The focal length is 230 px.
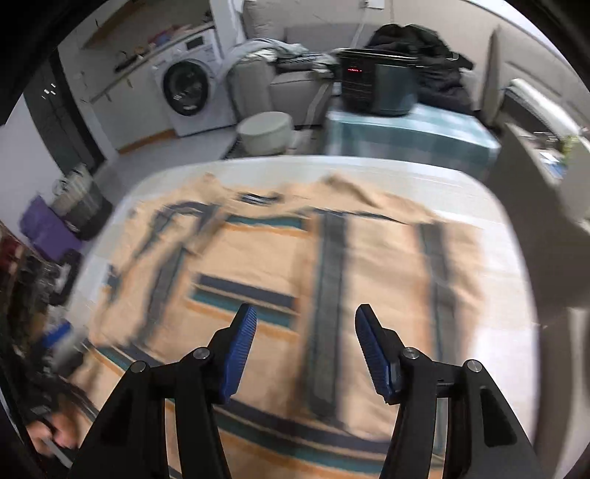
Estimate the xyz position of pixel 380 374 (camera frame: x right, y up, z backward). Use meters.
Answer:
(0.028, -0.045, -0.072)

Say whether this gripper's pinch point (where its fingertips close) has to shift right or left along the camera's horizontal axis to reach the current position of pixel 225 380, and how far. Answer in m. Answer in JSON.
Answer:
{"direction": "left", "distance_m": 0.028}

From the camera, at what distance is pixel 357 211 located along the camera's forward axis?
0.258 metres

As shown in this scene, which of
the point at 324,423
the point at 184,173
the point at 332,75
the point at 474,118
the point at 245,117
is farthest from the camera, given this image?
the point at 245,117

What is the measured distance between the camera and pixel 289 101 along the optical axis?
117.5 centimetres

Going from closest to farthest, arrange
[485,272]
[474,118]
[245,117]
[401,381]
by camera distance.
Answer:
[401,381] < [485,272] < [474,118] < [245,117]

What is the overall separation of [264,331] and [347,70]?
2.579 ft

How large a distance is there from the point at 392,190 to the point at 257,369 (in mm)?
280

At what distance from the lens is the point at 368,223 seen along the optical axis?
24.4 cm

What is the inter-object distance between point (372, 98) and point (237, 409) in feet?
2.703

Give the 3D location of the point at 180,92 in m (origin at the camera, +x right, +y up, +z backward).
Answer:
(-1.025, 1.336, -1.309)

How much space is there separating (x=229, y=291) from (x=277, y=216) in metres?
0.107

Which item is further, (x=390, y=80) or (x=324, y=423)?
(x=390, y=80)

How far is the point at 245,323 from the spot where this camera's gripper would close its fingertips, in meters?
0.043

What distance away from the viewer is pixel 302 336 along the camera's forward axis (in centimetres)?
18.8

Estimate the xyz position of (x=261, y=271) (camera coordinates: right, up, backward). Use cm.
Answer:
(-4.4, -1.9, -23.0)

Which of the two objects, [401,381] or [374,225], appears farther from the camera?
[374,225]

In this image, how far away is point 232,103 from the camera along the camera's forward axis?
139.7cm

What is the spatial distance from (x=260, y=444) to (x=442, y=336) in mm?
189

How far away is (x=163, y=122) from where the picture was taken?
162.1 cm

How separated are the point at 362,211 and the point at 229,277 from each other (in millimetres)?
169

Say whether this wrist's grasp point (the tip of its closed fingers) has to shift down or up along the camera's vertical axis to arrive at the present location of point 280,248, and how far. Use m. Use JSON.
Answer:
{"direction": "up", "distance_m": 0.042}

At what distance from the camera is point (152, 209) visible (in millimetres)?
290

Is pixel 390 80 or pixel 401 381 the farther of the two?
pixel 390 80

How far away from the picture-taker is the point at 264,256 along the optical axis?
23.9cm

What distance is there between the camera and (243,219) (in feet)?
0.888

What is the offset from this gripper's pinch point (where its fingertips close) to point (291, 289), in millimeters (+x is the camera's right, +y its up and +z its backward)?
(-13, 2, -85)
